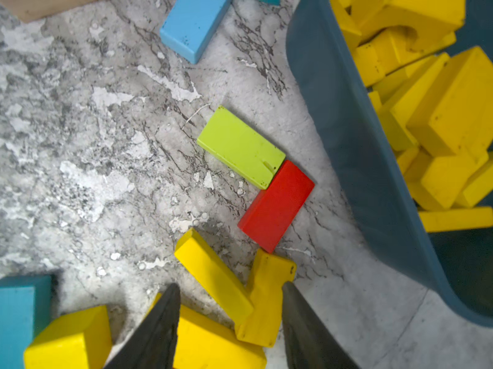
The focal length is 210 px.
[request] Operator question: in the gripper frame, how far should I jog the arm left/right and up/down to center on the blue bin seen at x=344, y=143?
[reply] Right 7.5 centimetres; up 4.5 centimetres.
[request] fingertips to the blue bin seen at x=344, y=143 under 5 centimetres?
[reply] No.
